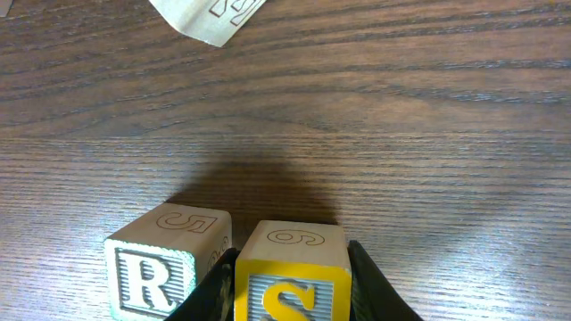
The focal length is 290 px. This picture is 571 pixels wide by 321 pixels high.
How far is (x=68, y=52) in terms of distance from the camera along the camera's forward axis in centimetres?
11.1

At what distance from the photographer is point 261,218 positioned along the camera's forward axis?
4.37 inches

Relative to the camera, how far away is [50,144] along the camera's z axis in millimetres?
122

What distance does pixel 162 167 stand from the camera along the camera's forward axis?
4.50 inches

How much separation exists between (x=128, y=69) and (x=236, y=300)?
0.091 m

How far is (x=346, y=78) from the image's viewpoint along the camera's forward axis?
0.313 feet

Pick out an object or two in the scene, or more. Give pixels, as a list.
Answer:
- pale cube (210, 13)

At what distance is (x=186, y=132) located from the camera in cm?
10.9

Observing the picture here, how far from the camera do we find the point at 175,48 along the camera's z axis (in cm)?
10.3

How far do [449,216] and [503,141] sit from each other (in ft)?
0.096

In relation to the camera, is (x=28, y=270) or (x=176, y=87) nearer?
(x=176, y=87)

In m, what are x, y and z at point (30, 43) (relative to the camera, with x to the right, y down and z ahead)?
(-0.101, -0.047, 0.114)

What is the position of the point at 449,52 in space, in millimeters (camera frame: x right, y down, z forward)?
(50, -33, 88)

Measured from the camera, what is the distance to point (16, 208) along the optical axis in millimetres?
133

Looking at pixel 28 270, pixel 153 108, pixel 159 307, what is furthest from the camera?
pixel 28 270

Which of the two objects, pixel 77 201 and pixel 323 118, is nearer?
pixel 323 118

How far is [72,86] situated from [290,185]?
0.312 feet
